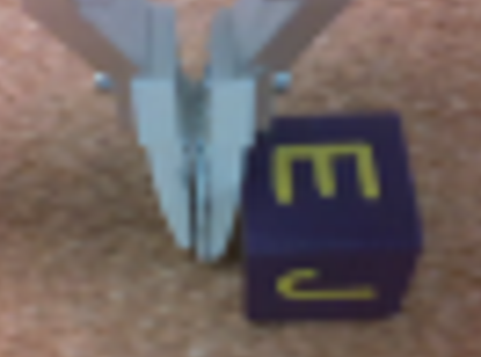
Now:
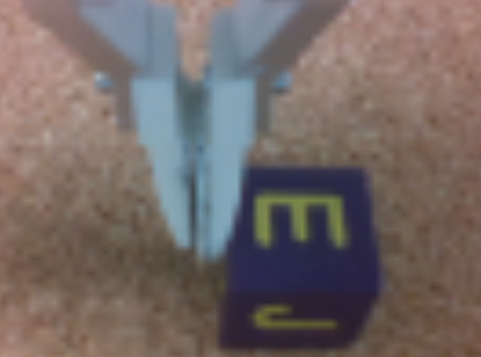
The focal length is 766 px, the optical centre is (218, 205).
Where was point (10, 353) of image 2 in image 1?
[206, 341]
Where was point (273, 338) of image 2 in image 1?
moved
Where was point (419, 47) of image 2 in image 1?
out of view
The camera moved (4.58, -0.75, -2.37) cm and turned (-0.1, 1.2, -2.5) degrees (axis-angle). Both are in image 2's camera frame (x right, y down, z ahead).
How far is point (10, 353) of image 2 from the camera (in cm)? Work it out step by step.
Same point in image 1: (206, 341)
Lens distortion: small
Without the rotation = (206, 341) rotated by (0.1, -1.2, 2.5) degrees = (184, 339)
Shift in x = 184 − 10 = 174 px
Pixels from centre = 184 − 218 = -34 px
Depth = (focal length × move right − pixels from centre × move ahead) / shift = (766 × 4.58 − (-34) × (-2.37)) / 174 = (3508.28 − 80.58) / 174 = 3427.7 / 174 = 19.7 cm
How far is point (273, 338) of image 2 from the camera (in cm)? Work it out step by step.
Same point in image 1: it moved, so can't triangulate
Depth by eye ≈ 19.3 cm
